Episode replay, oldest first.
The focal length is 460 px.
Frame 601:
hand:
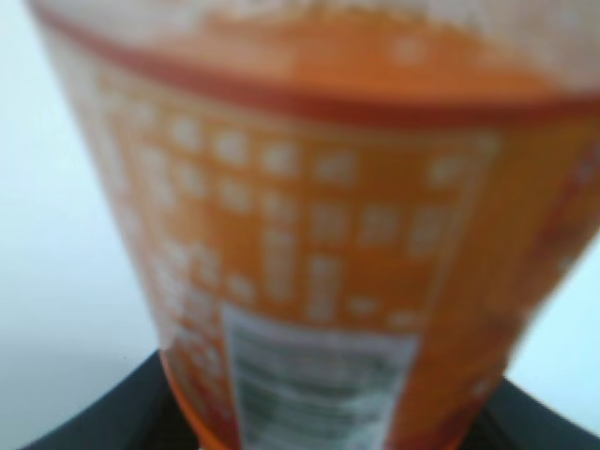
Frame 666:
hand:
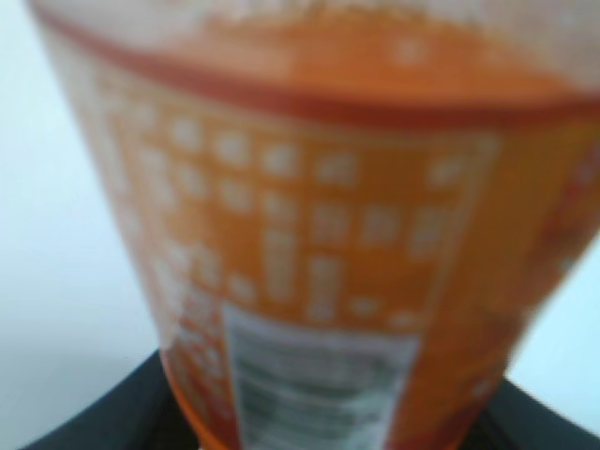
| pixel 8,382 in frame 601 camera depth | 16 cm |
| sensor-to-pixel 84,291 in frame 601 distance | 20 cm |
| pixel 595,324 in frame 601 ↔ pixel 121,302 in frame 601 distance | 20 cm |
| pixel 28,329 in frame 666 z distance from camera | 18 cm |
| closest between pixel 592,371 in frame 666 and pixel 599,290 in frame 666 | pixel 592,371 in frame 666 |
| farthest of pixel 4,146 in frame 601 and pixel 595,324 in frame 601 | pixel 4,146 in frame 601 |
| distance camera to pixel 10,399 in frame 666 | 16 cm |
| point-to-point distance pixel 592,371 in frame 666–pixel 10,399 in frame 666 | 22 cm |
